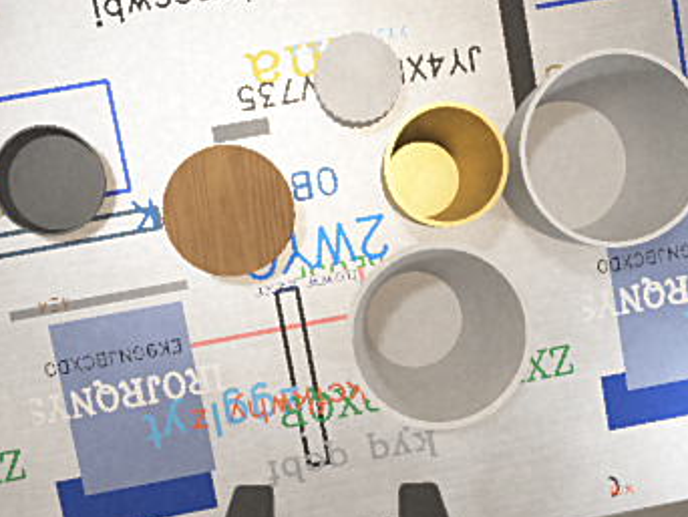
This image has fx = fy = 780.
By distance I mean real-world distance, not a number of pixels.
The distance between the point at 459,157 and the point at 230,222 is 4.4 inches.
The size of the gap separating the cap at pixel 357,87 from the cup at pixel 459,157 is 0.5 inches.
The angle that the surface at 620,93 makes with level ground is 83°.
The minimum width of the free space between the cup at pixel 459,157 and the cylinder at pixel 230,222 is 1.6 inches.
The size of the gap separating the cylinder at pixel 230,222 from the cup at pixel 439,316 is 1.6 inches.
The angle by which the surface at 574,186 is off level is 0°.
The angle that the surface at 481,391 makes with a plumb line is 9°.
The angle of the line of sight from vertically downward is 3°.
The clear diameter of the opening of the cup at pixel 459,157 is 1.8 inches.
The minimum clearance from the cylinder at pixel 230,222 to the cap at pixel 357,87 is 1.4 inches.
